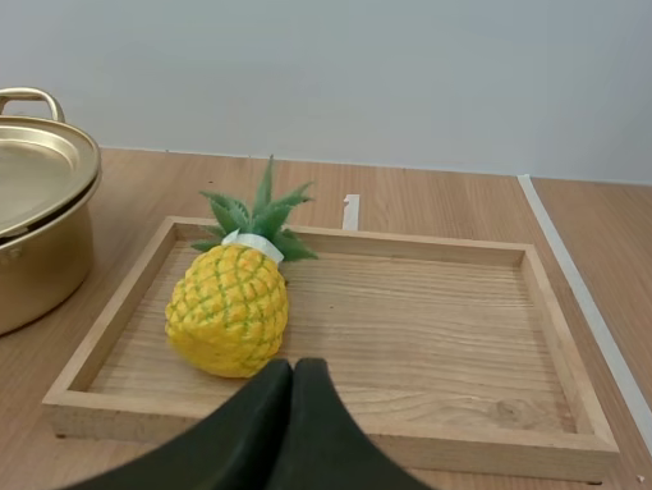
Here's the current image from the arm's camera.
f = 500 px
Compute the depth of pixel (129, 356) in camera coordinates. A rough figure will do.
Roughly 0.28 m from the viewpoint.
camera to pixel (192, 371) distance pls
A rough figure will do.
Roughly 0.27 m.
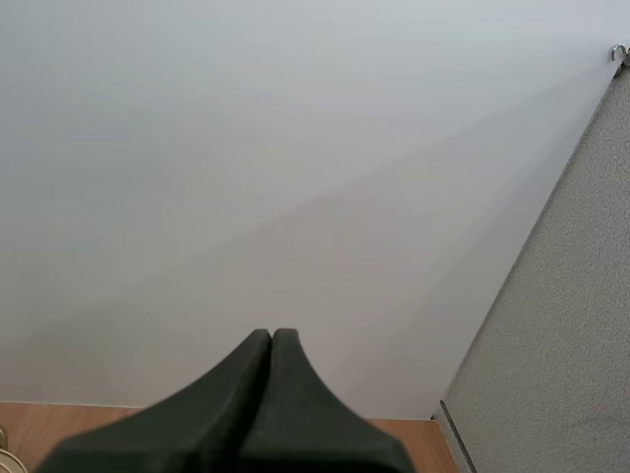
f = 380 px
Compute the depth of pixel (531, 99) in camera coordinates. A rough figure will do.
Roughly 0.43 m from the viewpoint.
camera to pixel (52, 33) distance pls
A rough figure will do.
Roughly 0.34 m.
